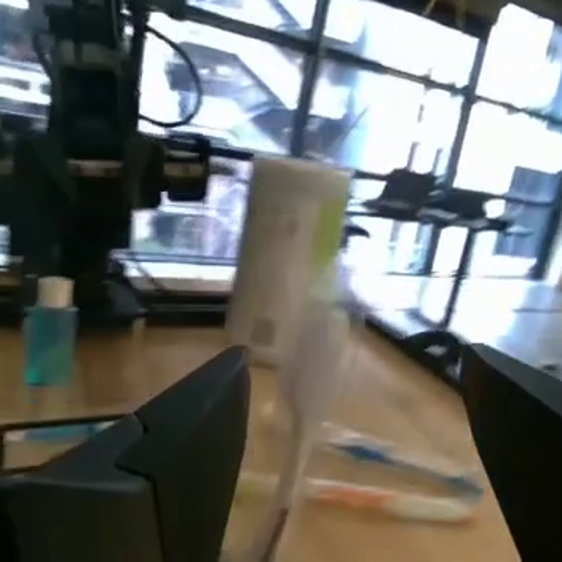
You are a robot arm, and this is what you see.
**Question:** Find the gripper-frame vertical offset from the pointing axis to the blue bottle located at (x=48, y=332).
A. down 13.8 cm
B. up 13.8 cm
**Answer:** A

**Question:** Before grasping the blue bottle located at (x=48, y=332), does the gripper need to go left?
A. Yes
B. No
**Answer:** A

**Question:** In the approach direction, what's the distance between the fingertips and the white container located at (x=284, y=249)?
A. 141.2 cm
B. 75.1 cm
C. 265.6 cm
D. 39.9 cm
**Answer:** D

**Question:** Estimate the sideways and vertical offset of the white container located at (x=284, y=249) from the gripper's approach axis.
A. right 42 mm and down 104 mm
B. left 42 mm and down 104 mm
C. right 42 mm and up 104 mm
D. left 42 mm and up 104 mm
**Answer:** B

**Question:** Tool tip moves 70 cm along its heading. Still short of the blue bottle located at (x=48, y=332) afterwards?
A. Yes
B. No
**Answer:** B

